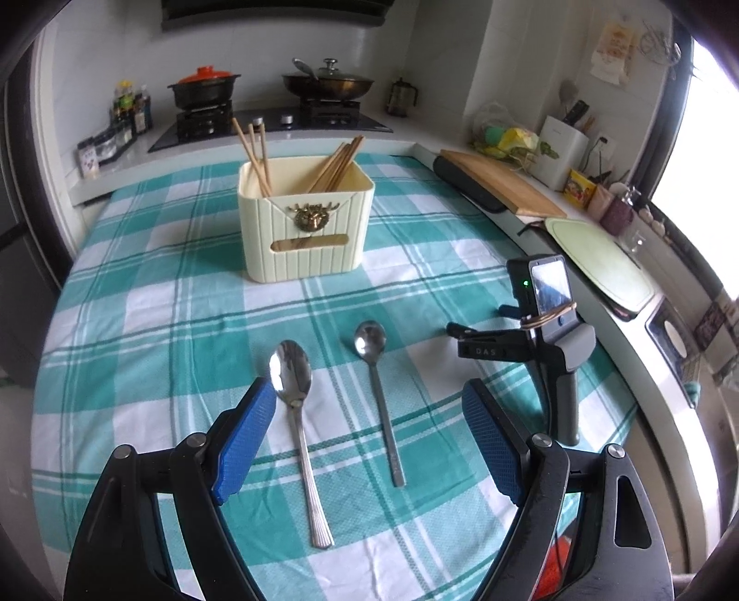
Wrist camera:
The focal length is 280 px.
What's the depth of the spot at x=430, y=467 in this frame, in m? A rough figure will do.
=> 0.24 metres
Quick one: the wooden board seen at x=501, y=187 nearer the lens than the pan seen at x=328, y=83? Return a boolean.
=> true
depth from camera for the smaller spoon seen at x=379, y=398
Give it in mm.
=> 279 millimetres
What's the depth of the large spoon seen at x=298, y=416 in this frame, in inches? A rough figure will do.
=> 10 inches
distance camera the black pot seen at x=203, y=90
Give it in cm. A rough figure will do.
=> 57 centimetres
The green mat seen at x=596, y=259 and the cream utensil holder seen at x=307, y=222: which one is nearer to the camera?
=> the cream utensil holder
